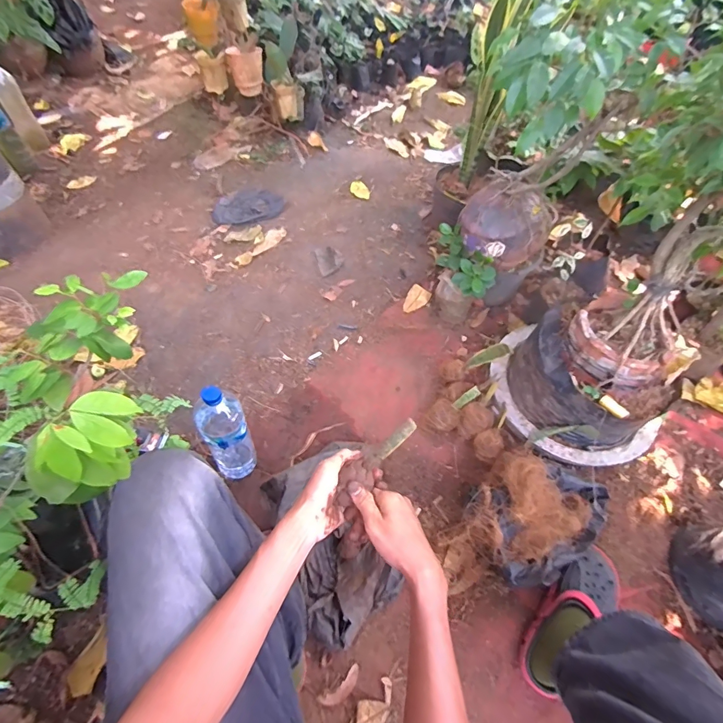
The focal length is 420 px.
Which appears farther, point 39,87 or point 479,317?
point 39,87

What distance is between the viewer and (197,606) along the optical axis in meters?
0.449

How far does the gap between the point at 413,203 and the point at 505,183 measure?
0.542 meters

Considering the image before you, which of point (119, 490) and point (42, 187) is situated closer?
point (119, 490)

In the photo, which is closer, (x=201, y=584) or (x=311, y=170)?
(x=201, y=584)

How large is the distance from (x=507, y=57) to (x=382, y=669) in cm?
107.4

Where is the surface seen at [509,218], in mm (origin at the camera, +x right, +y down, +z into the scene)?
(339, -325, 948)

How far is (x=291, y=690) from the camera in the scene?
1.566ft

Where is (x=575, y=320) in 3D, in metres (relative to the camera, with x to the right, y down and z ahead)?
(0.414, -0.080, 0.806)

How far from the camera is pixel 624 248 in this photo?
1355 mm

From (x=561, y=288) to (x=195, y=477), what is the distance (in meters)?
0.984

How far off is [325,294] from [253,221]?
1.344 feet

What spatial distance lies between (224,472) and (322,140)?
1294 millimetres

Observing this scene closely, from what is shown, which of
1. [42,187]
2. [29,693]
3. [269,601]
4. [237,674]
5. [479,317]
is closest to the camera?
[237,674]

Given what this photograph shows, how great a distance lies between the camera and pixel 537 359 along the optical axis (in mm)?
844

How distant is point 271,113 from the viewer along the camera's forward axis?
1.632 metres

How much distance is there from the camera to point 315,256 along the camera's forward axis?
49.49 inches

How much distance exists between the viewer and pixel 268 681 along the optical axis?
454mm

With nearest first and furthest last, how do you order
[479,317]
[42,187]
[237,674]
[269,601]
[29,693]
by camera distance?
[237,674]
[269,601]
[29,693]
[479,317]
[42,187]

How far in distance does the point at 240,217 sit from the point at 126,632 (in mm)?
1212

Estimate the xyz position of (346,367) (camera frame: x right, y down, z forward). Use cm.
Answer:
(-4.0, 1.6, 108.5)

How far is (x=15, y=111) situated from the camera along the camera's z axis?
1488mm

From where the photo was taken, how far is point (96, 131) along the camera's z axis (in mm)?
1643
